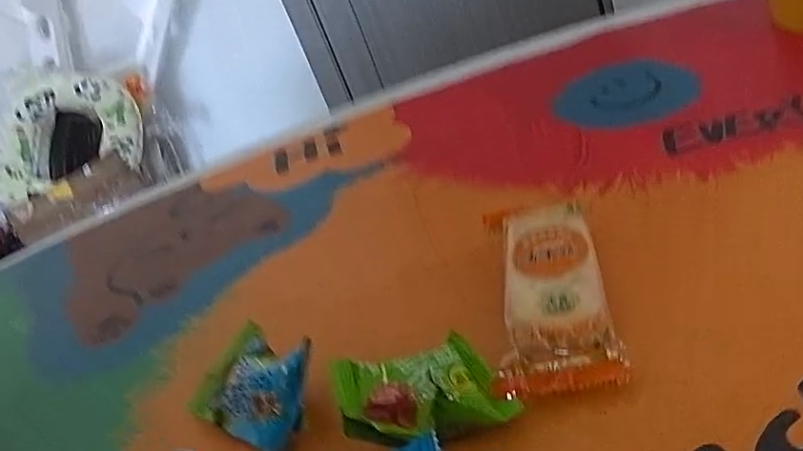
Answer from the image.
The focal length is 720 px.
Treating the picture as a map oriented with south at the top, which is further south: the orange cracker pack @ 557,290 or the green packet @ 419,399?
the orange cracker pack
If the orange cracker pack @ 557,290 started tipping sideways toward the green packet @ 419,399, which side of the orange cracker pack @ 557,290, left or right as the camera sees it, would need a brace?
left
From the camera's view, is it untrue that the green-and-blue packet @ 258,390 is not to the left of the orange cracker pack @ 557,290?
yes
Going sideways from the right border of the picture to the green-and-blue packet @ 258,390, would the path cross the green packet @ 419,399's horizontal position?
yes
